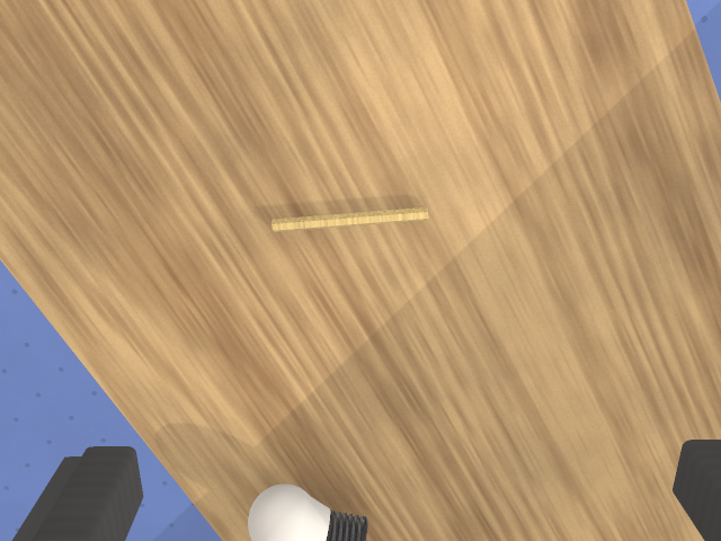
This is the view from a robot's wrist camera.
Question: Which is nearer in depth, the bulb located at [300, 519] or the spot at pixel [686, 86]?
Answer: spot at pixel [686, 86]

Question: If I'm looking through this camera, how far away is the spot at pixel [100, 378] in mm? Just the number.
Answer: 277

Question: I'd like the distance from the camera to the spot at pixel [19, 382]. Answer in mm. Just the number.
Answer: 278

